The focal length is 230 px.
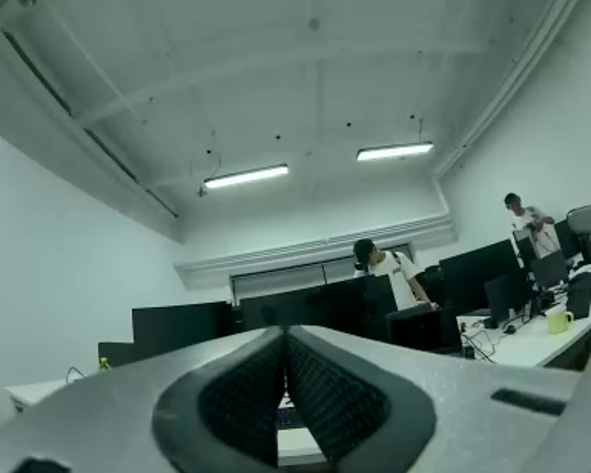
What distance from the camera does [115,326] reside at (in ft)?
7.080

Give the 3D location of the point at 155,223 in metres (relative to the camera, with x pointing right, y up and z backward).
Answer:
(-2.442, 0.196, -3.647)

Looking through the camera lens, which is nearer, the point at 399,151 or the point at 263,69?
the point at 263,69

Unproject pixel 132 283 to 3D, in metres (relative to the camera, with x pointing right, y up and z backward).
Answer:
(-2.158, -0.669, -2.678)

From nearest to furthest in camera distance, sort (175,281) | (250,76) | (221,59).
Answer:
(221,59) < (250,76) < (175,281)

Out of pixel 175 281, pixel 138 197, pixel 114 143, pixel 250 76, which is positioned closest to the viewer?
pixel 250 76

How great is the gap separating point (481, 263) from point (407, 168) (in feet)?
11.928

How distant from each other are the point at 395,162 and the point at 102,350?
4.982 metres

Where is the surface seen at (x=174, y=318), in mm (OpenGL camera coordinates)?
(-611, -432, -1073)

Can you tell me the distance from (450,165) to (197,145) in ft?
14.061

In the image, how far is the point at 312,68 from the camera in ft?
7.375

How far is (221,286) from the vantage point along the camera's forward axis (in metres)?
4.332

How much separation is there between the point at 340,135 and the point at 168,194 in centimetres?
334.1

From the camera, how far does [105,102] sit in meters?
1.883

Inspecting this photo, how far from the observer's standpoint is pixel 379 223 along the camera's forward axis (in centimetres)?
424.0

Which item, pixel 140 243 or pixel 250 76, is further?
pixel 140 243

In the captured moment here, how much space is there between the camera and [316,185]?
176.66 inches

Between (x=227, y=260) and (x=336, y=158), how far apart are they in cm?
265.2

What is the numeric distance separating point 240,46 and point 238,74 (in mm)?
341

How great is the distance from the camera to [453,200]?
4154mm

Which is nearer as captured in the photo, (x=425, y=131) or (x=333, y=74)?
(x=333, y=74)

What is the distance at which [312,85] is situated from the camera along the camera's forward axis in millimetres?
2484

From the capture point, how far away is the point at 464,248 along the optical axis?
4.058m
